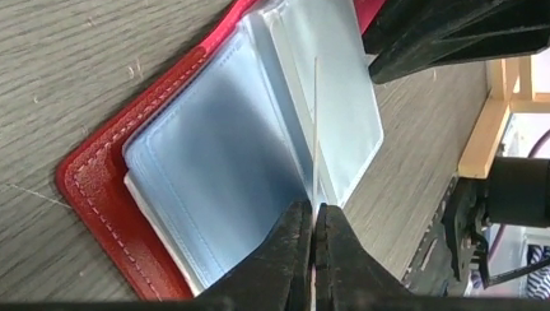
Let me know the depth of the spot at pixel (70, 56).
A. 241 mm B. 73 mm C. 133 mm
C. 133 mm
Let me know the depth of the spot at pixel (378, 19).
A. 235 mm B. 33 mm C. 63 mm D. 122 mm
A. 235 mm
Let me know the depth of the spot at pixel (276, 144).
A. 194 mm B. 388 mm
A. 194 mm
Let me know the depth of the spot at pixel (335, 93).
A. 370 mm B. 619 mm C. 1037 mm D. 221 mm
D. 221 mm
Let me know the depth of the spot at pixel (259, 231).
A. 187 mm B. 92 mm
A. 187 mm
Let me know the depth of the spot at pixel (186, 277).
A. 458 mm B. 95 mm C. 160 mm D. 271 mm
C. 160 mm
